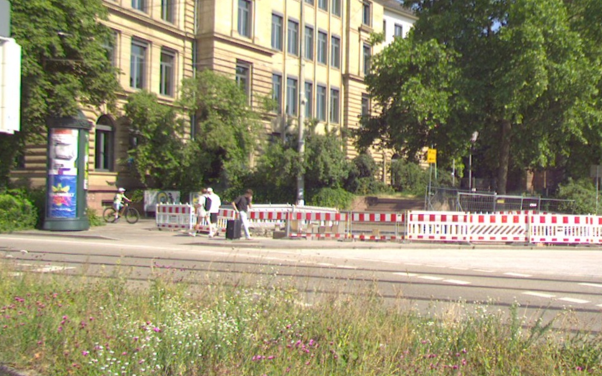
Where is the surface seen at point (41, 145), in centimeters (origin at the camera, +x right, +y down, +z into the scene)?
(-1086, -177, 2863)

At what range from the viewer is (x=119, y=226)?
31557 millimetres

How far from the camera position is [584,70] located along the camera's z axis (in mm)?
30125

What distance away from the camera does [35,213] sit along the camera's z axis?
2714 centimetres

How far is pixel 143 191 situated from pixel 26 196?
10.2m

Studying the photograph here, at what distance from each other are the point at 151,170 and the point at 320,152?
1116 cm

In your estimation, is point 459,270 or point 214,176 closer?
point 459,270

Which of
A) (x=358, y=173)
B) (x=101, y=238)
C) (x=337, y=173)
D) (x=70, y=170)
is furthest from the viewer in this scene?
(x=358, y=173)

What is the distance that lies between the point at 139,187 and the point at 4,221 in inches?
450

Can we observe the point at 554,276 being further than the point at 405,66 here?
No

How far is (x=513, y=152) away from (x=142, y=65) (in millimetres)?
24512

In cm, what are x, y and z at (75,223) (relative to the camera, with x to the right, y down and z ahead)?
(-876, 138, 2635)

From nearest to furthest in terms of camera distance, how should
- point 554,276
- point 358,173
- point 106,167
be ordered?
point 554,276 → point 106,167 → point 358,173

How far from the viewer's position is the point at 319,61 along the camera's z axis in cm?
5051

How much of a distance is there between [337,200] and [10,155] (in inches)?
552

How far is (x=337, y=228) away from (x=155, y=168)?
13.6m

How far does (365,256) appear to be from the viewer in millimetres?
17094

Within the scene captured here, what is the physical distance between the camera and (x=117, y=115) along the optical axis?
3047cm

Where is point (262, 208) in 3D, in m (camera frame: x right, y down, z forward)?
(-1.59, 0.86, 27.84)

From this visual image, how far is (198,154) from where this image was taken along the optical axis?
35.7 m

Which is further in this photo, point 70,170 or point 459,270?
point 70,170

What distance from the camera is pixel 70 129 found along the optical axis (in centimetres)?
2625

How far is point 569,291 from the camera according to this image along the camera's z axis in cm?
966
